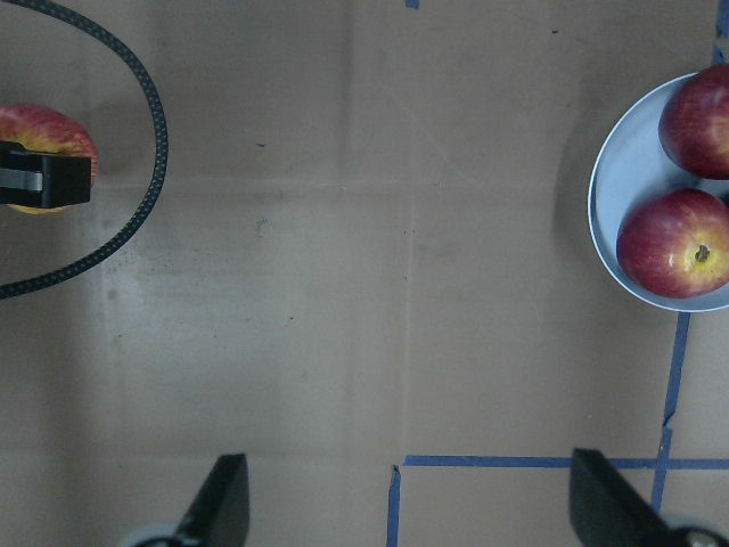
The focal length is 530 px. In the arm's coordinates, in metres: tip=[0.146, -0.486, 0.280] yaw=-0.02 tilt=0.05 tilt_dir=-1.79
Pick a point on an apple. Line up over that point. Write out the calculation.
Apple: pixel (695, 119)
Going straight down, the gripper lands at: (385, 297)
Error right in the picture ≈ 0.206 m
Error up in the picture ≈ 0.132 m
Picture right, in the arm's axes = (cos(yaw), sin(yaw)) = (cos(-0.02), sin(-0.02)) = (1.000, -0.020)
Picture up, in the arm's axes = (-sin(yaw), cos(yaw)) = (0.020, 1.000)
Move = error right × picture right + error up × picture up = 0.206 × (1.000, -0.020) + 0.132 × (0.020, 1.000) = (0.209, 0.128) m
Goal = tip + move = (0.146, -0.486) + (0.209, 0.128) = (0.355, -0.358) m
Length of the move = √(0.209² + 0.128²) = 0.245 m
Lined up before the move (within 0.02 m)? 0.245 ≥ 0.02, so no
